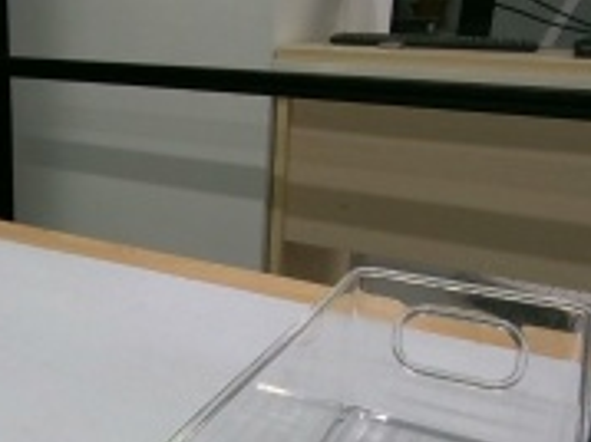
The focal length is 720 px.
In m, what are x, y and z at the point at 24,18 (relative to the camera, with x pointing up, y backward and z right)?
(0.495, -1.706, -0.658)

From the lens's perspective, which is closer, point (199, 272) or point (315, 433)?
point (315, 433)

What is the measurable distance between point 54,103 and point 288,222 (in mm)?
668

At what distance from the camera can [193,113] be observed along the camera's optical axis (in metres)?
1.625

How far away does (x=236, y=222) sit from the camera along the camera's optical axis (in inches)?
65.22

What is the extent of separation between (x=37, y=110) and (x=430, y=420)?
1.674m

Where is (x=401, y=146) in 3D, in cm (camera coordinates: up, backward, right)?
(14.6, -150.4, 20.4)

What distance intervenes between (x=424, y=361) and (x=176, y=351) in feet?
0.520

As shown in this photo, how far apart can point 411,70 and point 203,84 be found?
39.4 centimetres

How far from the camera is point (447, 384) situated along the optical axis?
312mm

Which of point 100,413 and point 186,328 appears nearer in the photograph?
point 100,413

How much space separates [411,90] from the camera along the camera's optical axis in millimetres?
1159

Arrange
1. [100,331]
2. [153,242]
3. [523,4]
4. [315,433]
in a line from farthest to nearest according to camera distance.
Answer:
[523,4] → [153,242] → [100,331] → [315,433]

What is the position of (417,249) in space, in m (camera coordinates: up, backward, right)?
(-0.061, -1.543, 0.246)

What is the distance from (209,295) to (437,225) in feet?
3.558

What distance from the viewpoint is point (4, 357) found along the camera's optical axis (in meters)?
0.372

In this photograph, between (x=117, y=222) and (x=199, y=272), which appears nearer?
(x=199, y=272)

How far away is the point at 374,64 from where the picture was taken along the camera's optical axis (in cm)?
142.9

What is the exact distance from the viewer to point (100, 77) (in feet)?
4.439

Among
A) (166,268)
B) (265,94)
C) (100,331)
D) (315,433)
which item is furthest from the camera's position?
(265,94)

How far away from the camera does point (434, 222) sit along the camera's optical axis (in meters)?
1.518

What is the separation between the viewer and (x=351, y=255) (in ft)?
5.614

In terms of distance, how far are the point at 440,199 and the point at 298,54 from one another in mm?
410
